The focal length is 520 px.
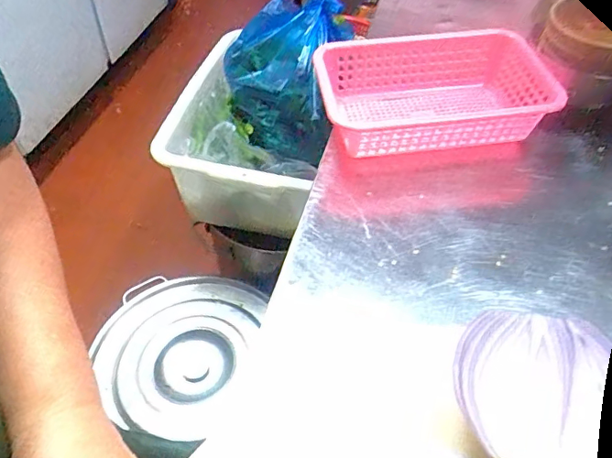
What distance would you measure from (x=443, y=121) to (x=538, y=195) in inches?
4.97

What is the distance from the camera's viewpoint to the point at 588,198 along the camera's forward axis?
522 millimetres

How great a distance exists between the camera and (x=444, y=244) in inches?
19.34

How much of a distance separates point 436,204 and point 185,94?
2.330 ft

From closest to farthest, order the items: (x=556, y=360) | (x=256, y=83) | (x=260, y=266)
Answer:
(x=556, y=360) < (x=256, y=83) < (x=260, y=266)

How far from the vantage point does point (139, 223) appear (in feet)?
3.84

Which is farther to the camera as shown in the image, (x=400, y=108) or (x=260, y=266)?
(x=260, y=266)

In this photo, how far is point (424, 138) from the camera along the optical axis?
1.783 feet

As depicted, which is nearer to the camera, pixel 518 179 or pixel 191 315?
pixel 518 179

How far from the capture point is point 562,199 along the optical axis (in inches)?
20.74

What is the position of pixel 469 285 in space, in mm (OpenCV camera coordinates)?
(145, 50, 464)

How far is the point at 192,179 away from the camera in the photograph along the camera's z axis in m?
1.04

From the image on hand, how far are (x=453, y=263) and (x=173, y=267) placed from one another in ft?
2.76

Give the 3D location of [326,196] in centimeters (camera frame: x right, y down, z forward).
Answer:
(2.1, -3.4, 54.1)

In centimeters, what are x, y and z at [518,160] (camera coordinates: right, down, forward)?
(22.6, -7.3, 55.8)

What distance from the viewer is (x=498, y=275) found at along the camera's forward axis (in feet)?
1.54

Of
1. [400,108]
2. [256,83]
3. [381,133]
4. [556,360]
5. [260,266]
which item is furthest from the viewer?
[260,266]

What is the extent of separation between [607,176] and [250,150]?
59.6 centimetres

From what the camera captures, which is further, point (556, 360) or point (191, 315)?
point (191, 315)

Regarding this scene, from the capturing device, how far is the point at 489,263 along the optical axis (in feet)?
1.56

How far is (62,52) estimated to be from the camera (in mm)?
1826

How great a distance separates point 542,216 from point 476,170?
0.08 meters

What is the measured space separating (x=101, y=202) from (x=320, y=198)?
79.0cm
